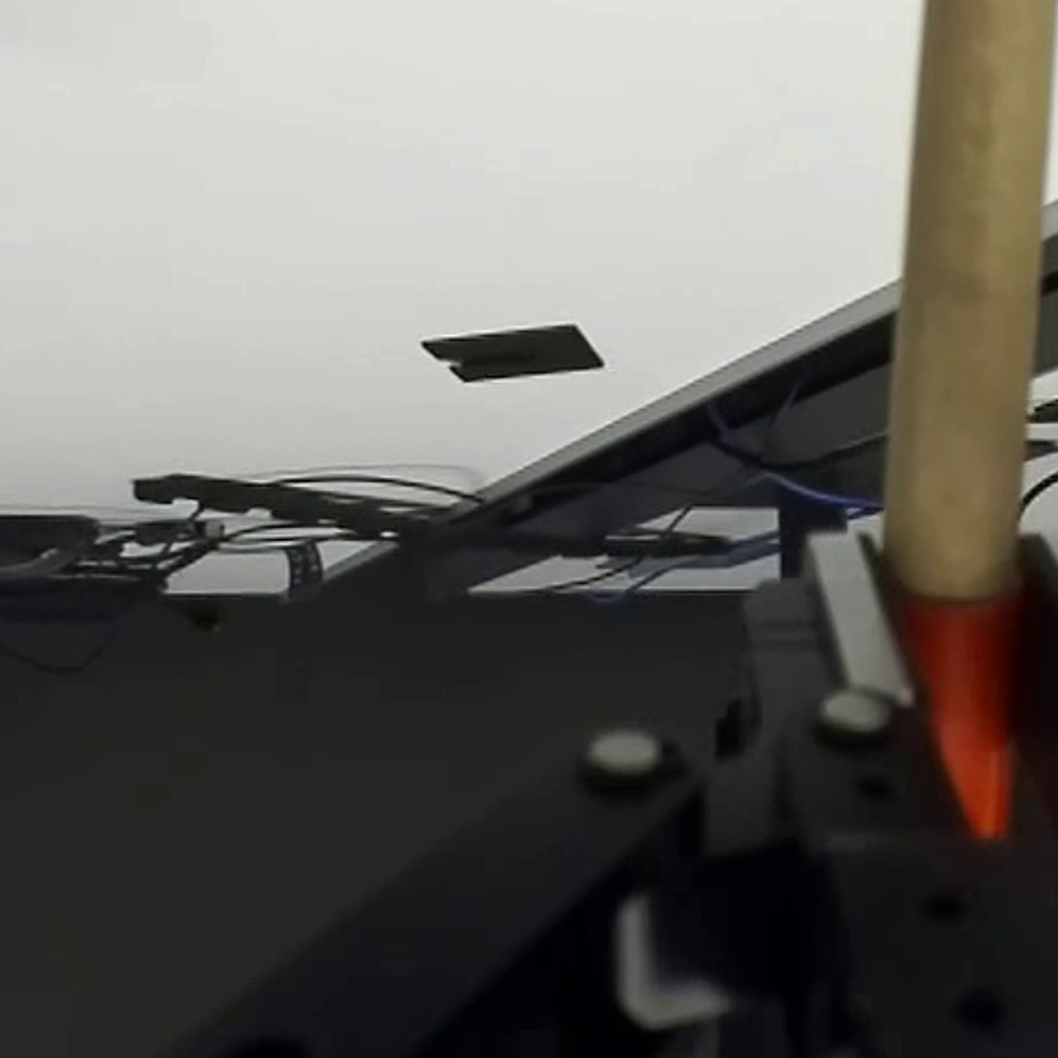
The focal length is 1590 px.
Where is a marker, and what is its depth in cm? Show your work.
Location: (974, 218)
Opposite edges: (905, 248), (1042, 257)
Size in the image = √((1042 − 905)² + (257 − 248)²) = 137 px
Physical size ≈ 1.3 cm
Distance = focal length × physical size / size in the image = 1590 × 1.3 / 137 = 15.1 cm
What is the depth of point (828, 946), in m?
0.102
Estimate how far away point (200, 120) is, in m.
0.501
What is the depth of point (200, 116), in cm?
49.7
